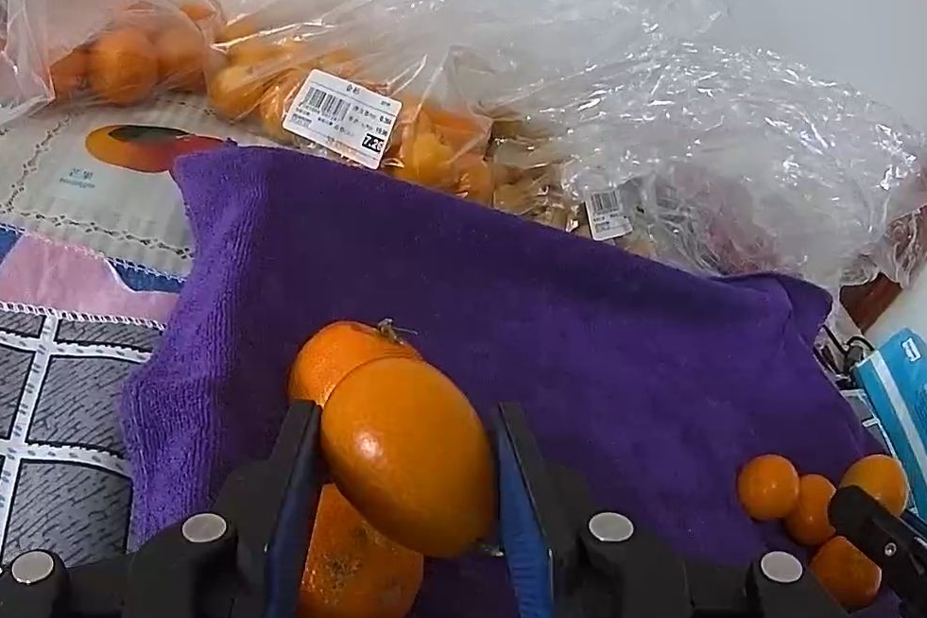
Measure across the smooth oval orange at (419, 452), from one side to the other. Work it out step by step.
Actual span ≈ 2.8 cm
Edge pixels: (354, 503), (474, 410)
Span in pixels = sqrt((474 - 354)^2 + (503 - 410)^2) = 152 px
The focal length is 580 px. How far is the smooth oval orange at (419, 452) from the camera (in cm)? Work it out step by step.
Depth = focal length * actual span / span in pixels = 580 * 2.8 / 152 = 10.7 cm
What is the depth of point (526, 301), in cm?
26.6
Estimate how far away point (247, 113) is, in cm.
29.5
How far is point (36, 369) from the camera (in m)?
0.155
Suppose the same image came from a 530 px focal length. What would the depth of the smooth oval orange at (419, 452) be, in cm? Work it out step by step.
Depth = focal length * actual span / span in pixels = 530 * 2.8 / 152 = 9.8 cm
